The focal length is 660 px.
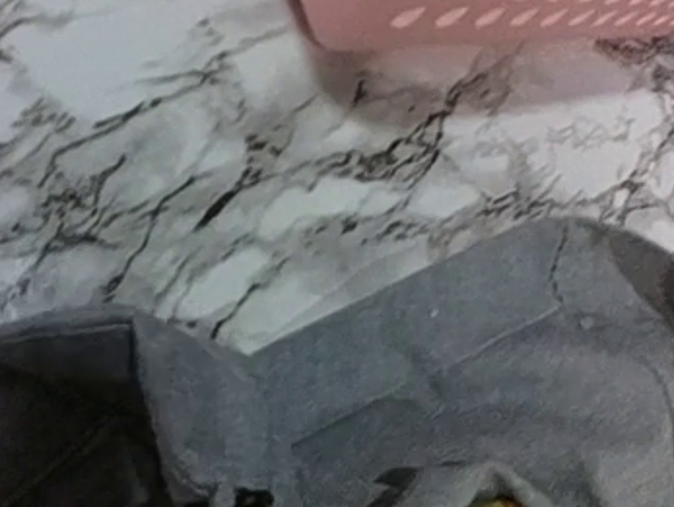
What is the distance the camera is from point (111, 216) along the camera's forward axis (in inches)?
5.09

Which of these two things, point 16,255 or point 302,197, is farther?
point 302,197

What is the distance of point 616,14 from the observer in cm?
19.7

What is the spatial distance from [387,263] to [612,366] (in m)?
0.072

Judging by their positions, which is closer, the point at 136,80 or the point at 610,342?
the point at 136,80

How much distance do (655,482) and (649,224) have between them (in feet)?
0.299

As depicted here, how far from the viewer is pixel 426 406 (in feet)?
0.497

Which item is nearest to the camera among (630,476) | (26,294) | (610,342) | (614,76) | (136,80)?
(26,294)

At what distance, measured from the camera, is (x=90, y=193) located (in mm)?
128

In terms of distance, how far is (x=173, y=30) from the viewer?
0.146m

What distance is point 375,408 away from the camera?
0.147 m

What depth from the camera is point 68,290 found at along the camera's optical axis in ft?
0.399

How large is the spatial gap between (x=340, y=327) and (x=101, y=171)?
0.062m

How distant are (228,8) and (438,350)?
0.321ft

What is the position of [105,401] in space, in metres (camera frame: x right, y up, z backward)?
(-0.042, -0.028, -0.115)

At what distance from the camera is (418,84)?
178mm

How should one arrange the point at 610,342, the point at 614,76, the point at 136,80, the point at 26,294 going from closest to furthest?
the point at 26,294
the point at 136,80
the point at 610,342
the point at 614,76

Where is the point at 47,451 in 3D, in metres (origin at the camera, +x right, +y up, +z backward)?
(-0.051, -0.037, -0.109)

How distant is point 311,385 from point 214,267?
0.108 feet

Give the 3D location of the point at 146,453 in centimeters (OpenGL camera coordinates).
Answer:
(-3.5, -3.9, -11.8)

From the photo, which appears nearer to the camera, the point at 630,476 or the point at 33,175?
the point at 33,175

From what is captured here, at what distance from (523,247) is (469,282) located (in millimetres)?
23

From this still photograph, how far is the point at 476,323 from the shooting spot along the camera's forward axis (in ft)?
0.543
